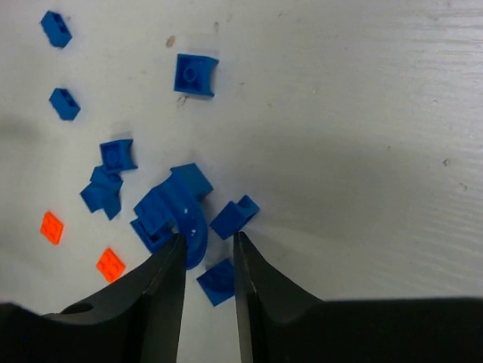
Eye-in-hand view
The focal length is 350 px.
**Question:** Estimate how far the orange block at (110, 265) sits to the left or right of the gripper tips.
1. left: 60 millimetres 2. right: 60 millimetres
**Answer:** 1.

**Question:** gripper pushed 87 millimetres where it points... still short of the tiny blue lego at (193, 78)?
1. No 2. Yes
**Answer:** 1.

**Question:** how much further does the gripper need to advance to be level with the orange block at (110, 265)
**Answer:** 20 millimetres

